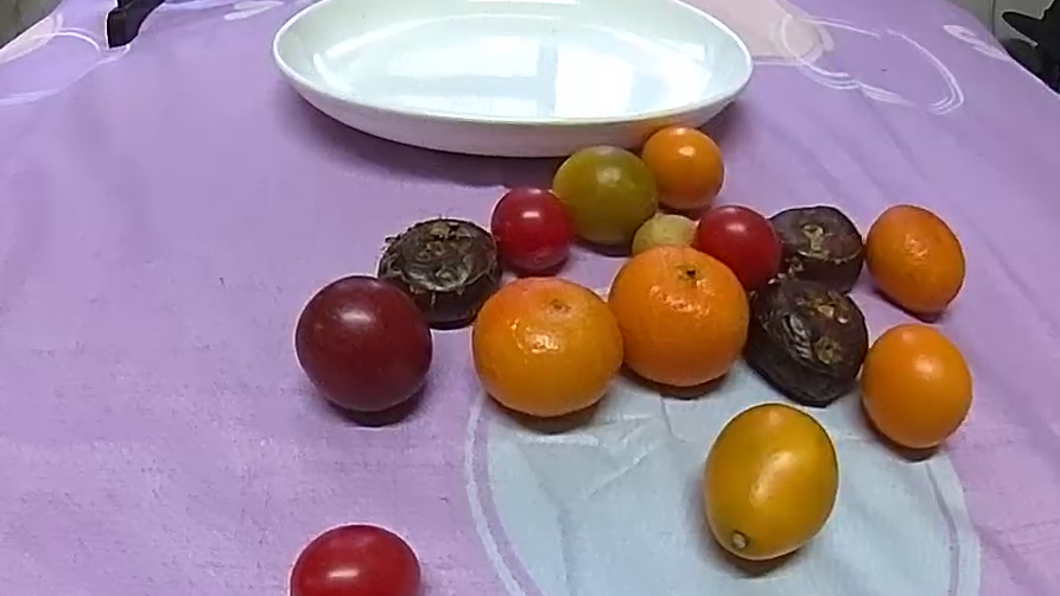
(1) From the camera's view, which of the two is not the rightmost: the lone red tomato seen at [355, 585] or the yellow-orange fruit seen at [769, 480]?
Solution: The lone red tomato
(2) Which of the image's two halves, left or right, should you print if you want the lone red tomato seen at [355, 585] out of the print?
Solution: Right
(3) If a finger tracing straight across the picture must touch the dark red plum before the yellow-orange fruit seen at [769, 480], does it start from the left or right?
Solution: Left
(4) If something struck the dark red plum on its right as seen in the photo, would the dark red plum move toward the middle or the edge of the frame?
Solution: The edge
